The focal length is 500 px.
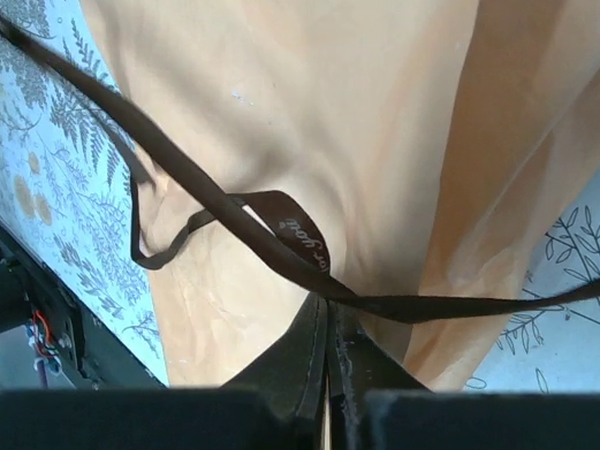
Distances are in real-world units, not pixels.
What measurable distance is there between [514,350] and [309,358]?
97 mm

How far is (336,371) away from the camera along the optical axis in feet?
0.284

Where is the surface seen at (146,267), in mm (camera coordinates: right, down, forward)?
(-90, 26, 301)

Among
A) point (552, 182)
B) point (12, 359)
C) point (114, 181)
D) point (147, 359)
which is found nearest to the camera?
point (552, 182)

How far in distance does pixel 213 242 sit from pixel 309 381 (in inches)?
6.92

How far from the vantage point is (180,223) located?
269mm

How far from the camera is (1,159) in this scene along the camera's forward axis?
0.463m

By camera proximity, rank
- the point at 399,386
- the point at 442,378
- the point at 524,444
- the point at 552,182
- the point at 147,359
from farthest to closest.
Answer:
the point at 147,359 > the point at 442,378 > the point at 552,182 > the point at 399,386 > the point at 524,444

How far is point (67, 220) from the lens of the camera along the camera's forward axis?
0.394 m

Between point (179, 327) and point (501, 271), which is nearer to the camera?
point (501, 271)

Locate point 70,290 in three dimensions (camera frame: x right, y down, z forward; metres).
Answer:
(-0.195, 0.057, 0.436)

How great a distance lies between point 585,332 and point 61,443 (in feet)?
0.484

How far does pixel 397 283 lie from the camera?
128mm

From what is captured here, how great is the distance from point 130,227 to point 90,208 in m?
0.061

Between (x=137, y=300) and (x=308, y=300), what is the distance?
244mm

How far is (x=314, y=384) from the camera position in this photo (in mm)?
79

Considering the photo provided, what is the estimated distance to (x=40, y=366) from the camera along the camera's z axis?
1.803 ft

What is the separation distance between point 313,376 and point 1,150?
466 mm

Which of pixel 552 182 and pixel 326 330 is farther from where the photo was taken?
pixel 552 182

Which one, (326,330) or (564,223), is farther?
(564,223)

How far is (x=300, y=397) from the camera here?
7.3cm

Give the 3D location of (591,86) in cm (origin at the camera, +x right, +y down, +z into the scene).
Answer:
(6.9, -3.3, 11.5)

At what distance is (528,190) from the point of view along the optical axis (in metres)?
0.127
